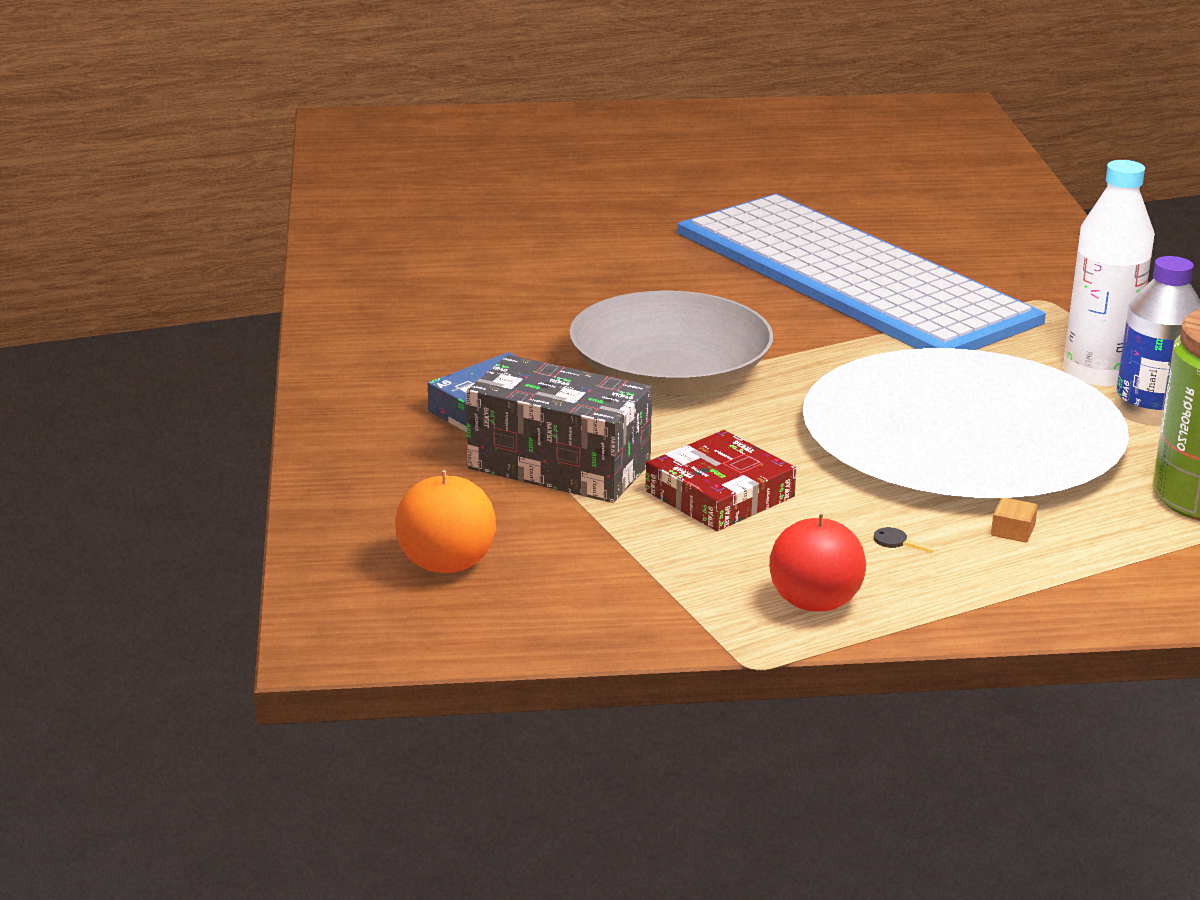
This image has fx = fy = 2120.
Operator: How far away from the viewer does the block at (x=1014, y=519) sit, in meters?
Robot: 1.56
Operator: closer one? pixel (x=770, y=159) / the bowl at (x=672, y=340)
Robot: bowl at (x=672, y=340)
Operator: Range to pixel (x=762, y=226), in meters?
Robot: 2.06
